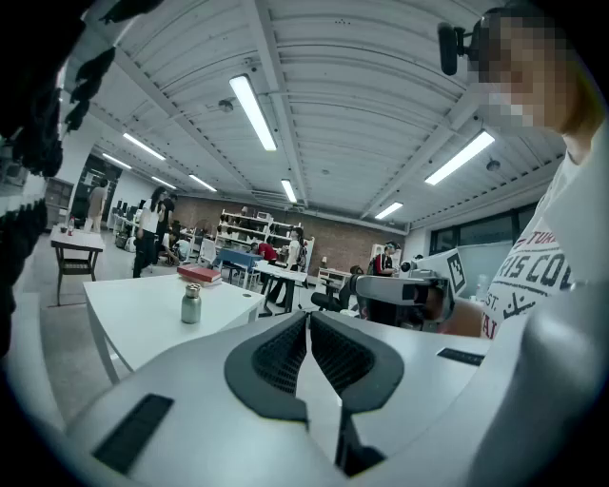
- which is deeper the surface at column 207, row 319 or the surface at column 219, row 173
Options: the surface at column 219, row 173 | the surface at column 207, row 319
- the surface at column 219, row 173
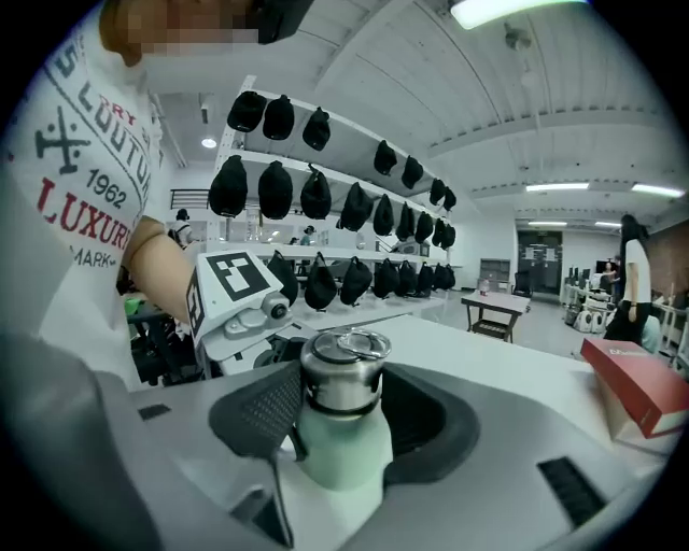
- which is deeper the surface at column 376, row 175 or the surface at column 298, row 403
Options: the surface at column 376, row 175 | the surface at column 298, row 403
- the surface at column 376, row 175
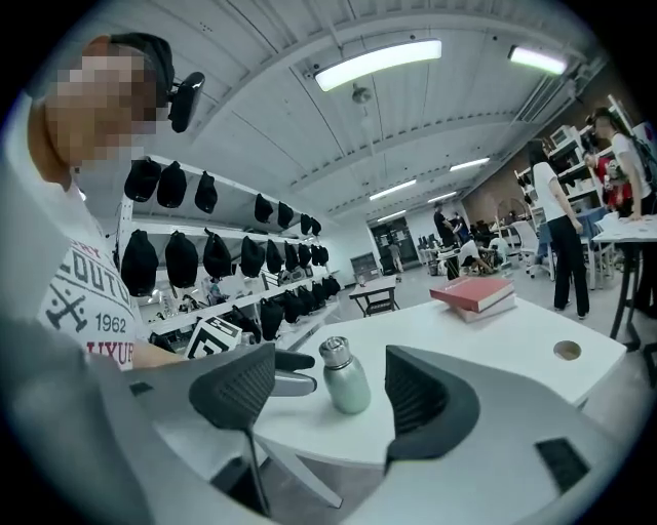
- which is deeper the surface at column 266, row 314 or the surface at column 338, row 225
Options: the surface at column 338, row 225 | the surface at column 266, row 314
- the surface at column 338, row 225
